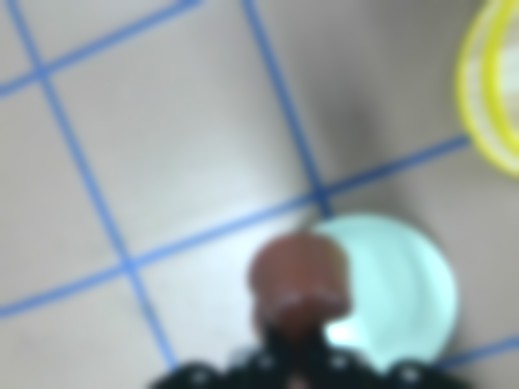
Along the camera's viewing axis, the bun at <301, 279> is five inches out.
